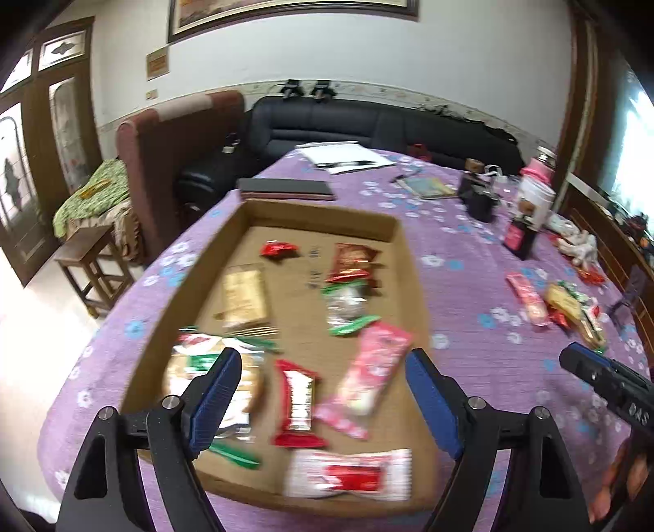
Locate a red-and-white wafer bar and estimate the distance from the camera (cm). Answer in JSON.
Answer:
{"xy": [297, 403], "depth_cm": 15.0}

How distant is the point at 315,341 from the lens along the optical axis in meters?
0.208

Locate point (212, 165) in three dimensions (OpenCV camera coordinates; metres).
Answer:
(-0.591, -0.619, 1.142)

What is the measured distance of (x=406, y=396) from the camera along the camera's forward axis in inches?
6.81

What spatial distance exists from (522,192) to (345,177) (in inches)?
15.52

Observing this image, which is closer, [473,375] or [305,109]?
[473,375]

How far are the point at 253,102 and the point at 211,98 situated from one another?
0.415 meters

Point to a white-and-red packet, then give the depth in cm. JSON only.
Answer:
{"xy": [349, 474], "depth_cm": 12.0}

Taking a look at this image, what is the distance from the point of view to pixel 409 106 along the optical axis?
1270 millimetres

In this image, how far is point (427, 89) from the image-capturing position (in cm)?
116.4

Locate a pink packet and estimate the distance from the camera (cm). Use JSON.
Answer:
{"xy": [370, 378], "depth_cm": 16.7}

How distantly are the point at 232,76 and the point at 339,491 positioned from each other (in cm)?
214.2

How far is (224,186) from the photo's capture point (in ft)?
3.699

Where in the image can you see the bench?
[87, 247]

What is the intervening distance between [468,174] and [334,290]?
1.444 feet

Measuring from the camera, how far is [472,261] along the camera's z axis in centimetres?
30.7

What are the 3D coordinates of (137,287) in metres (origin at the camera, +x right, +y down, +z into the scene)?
(-0.213, 0.007, 0.230)

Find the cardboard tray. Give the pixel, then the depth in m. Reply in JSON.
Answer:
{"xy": [310, 213], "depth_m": 0.309}

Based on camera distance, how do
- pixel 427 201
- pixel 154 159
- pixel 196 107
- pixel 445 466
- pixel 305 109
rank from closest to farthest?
pixel 445 466
pixel 427 201
pixel 154 159
pixel 196 107
pixel 305 109

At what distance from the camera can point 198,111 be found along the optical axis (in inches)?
40.81

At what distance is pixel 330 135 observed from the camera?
1290 millimetres
